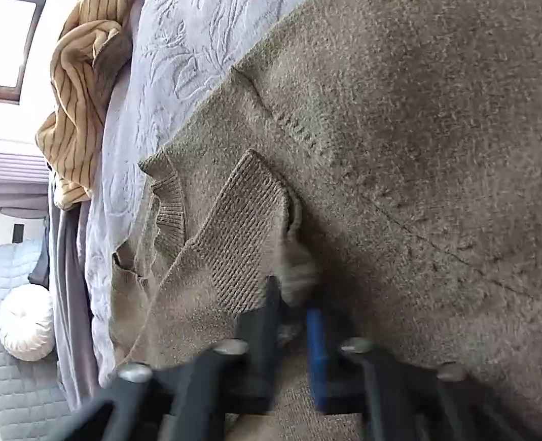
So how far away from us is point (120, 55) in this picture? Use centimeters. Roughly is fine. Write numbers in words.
thirty-five centimetres
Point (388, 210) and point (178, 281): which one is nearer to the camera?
point (388, 210)
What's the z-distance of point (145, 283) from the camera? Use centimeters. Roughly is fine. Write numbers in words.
twenty-seven centimetres
